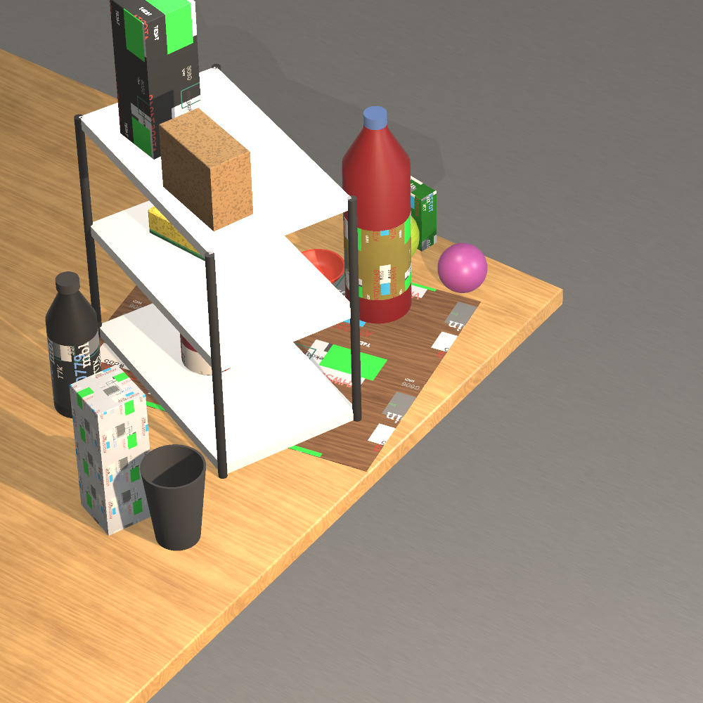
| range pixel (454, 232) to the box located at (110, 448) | 5.8 ft. |
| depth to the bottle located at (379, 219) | 13.6 ft. |
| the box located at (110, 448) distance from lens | 12.7 ft. |
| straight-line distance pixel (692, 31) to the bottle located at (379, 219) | 6.6 ft. |
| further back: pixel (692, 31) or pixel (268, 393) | Pixel (692, 31). |
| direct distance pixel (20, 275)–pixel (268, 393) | 1.4 ft. |
